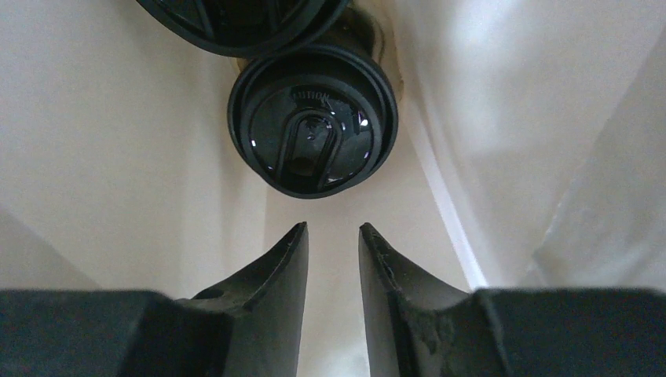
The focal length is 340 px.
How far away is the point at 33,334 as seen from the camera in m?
0.031

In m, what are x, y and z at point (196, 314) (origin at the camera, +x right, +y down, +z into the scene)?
(-0.016, 0.014, 0.039)

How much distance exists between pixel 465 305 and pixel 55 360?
0.130 feet

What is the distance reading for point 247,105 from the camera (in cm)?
15.7

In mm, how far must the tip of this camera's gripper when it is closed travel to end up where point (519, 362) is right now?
121

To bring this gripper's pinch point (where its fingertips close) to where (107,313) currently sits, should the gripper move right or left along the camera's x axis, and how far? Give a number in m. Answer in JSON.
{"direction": "left", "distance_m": 0.022}

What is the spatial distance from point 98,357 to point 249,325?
21mm

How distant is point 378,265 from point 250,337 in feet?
0.181

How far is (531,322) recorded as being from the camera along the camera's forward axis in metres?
0.032

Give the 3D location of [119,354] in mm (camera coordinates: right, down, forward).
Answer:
(-19, 15, 30)

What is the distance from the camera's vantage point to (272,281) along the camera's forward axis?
86mm

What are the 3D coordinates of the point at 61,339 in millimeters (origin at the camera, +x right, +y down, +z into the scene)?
(-26, 14, 31)

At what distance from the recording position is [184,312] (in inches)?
1.42

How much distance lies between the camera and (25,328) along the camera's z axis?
3.2cm

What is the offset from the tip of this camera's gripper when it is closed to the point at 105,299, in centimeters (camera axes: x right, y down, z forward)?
(-2.3, -0.7, -11.5)

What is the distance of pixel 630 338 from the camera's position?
31 mm

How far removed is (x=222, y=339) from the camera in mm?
48

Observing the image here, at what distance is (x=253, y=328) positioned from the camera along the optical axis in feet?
0.167
